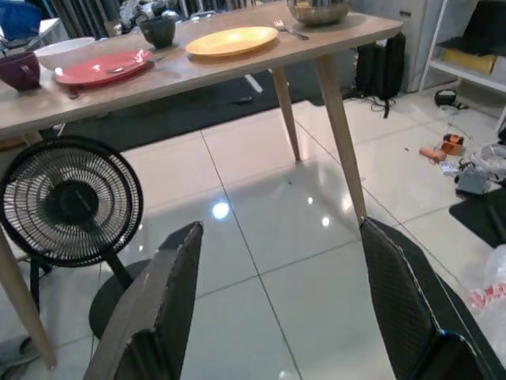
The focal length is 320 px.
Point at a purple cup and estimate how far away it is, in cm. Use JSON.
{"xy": [20, 69], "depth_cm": 72.2}
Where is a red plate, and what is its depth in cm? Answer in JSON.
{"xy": [111, 67], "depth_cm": 75.8}
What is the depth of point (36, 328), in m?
0.914
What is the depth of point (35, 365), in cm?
100.3
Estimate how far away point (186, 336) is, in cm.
8.5
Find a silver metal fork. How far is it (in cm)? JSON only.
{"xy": [283, 27], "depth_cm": 83.6}
